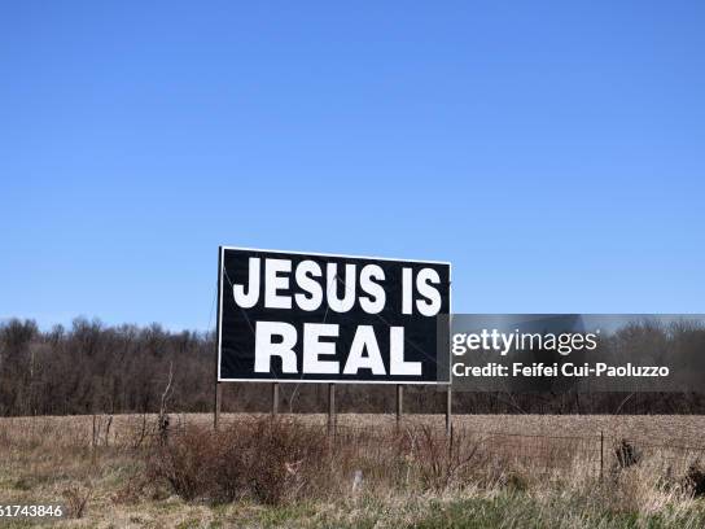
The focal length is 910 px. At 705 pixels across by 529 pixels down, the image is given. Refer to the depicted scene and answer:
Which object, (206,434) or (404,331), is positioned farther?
(404,331)

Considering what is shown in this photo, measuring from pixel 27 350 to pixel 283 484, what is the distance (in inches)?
2568

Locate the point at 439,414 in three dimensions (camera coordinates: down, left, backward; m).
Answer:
(6.91, -4.04, -41.85)

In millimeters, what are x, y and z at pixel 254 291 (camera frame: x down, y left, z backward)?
(620, 2279, -21207)

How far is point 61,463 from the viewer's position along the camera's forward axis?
1965 cm

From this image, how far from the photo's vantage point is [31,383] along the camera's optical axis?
6841 cm

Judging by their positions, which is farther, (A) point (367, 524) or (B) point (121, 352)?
(B) point (121, 352)

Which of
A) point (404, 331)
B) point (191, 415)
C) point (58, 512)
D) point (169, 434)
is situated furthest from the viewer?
point (191, 415)

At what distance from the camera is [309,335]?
21767 mm

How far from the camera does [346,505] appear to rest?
1246 centimetres

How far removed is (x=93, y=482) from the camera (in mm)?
16176

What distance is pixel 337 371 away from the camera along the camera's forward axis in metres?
22.1

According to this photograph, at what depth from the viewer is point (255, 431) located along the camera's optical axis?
14.5m

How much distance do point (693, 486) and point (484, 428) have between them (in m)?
20.4

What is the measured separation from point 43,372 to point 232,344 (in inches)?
2113

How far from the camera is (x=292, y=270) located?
2163 cm

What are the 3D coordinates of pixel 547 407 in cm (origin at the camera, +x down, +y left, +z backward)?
(764, -1040, -4829)

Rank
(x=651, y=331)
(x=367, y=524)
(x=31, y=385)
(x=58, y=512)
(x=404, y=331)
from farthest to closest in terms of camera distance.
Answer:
(x=31, y=385)
(x=651, y=331)
(x=404, y=331)
(x=58, y=512)
(x=367, y=524)

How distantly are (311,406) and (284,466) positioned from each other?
29.2 meters

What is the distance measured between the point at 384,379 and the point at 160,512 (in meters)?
10.2

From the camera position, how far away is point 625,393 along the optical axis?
47332mm

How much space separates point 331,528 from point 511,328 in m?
16.0

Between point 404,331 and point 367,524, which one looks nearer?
point 367,524
